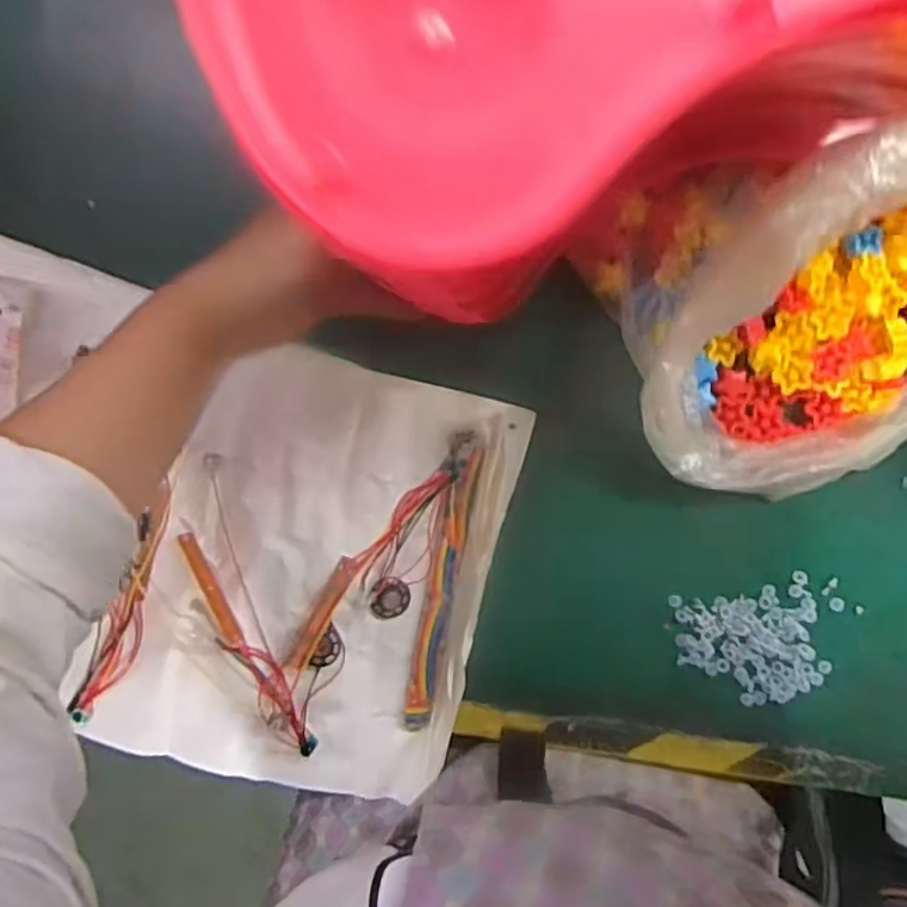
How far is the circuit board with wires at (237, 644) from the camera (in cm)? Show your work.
Endpoints: (177, 536), (311, 752)
Actual size ≈ 17.2 cm
Size in pixels = √((311 − 177)² + (752 − 536)²) = 254 px
Focal length ≈ 810 px
Distance from the camera = focal length × actual size ÷ size in pixels = 810 × 17.2 ÷ 254 = 54.9 cm
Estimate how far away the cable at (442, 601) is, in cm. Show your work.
Endpoints: (470, 437), (412, 730)
Actual size ≈ 21.2 cm
Size in pixels = √((470 − 412)² + (730 − 437)²) = 299 px
Distance from the camera = focal length × actual size ÷ size in pixels = 810 × 21.2 ÷ 299 = 57.4 cm
